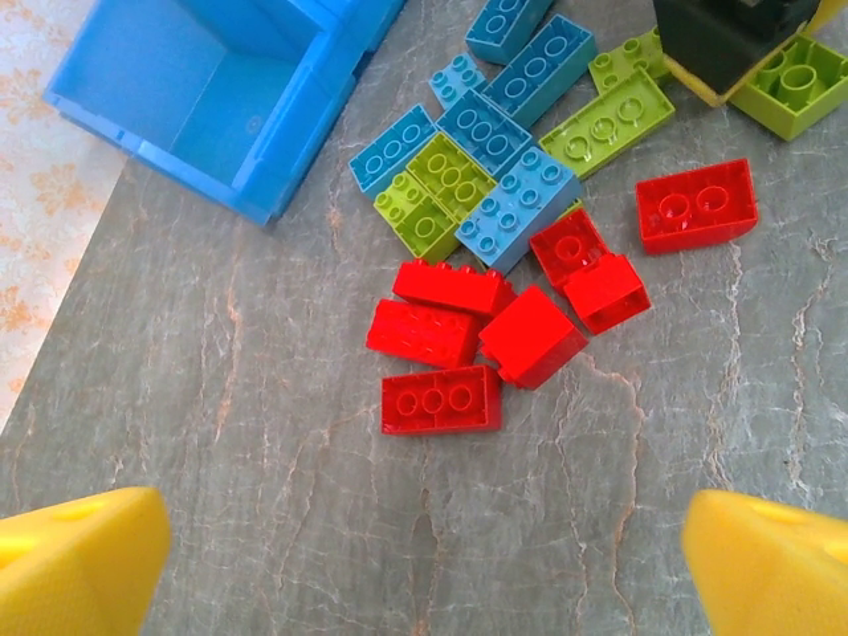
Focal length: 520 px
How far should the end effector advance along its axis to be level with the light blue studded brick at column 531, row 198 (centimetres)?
Approx. 20.1 cm

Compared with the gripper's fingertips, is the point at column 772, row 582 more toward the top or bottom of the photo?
Bottom

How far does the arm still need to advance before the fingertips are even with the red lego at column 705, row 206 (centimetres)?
Approx. 17.6 cm

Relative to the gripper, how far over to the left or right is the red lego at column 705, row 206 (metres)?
Right 0.132 m

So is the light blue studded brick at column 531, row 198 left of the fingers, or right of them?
Right

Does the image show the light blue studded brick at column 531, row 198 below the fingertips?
No

